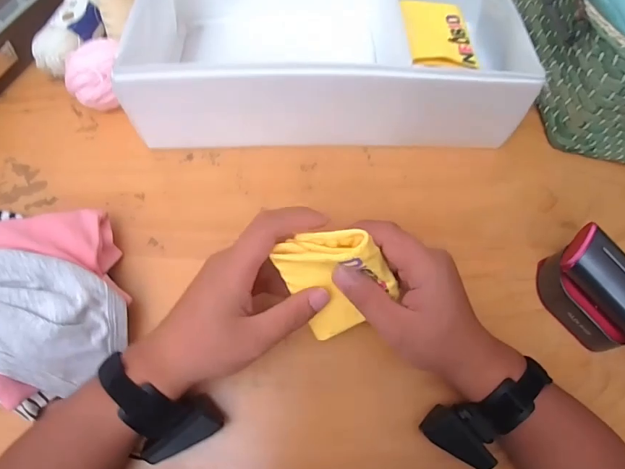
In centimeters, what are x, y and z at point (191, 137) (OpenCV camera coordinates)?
(-11.6, -9.3, 41.0)

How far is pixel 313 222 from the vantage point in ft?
1.007

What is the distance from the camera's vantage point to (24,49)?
1.446ft

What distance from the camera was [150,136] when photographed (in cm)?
40.7

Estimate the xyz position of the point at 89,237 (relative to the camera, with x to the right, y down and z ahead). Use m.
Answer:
(-0.191, 0.005, 0.350)

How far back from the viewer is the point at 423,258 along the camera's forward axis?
29.2 centimetres

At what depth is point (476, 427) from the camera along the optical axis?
306mm

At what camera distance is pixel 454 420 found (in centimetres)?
31.3

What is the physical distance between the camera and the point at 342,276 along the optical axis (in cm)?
31.0

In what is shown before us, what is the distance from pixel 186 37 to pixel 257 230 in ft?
1.058

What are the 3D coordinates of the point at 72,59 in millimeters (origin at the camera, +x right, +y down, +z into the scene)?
(-249, -178, 387)

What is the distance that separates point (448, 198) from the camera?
422 millimetres

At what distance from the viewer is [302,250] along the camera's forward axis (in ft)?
0.985
